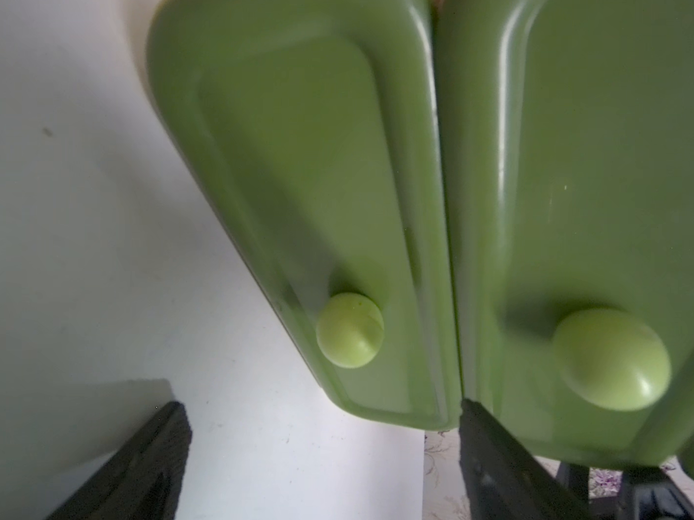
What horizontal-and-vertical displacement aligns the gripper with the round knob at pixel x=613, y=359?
right: 70 mm, up: 24 mm
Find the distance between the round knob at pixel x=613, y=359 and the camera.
82 mm
